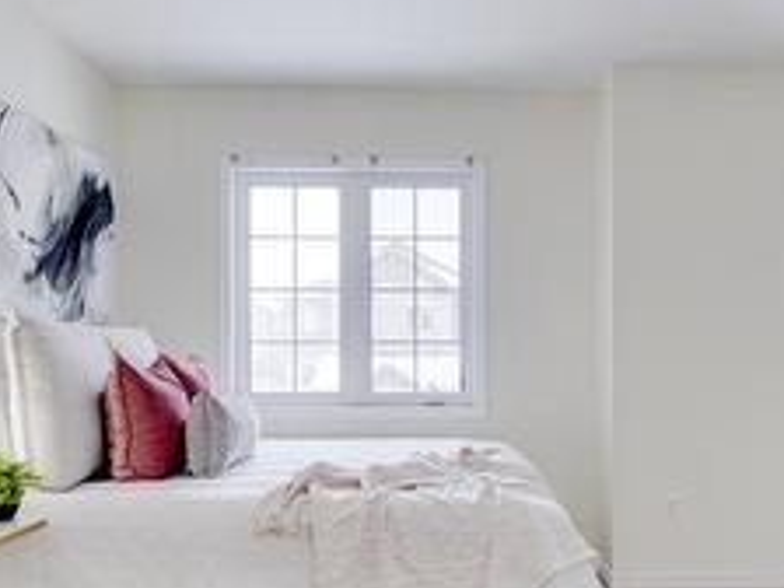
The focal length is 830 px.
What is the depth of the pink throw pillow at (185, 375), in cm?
319.5
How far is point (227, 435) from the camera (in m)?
2.861
